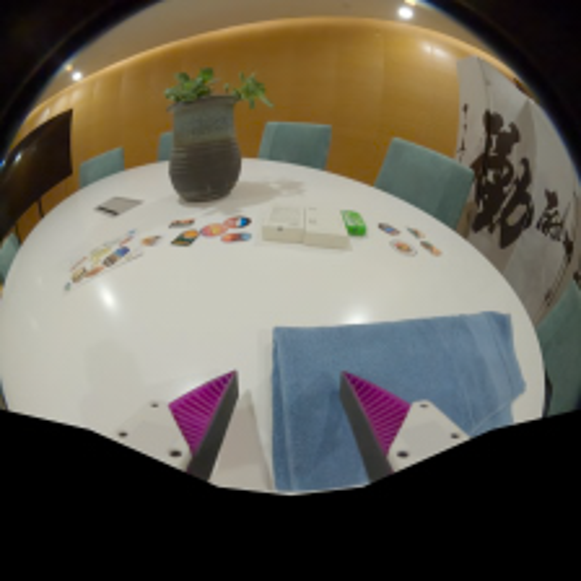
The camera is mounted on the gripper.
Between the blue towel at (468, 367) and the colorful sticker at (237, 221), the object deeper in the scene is the colorful sticker.
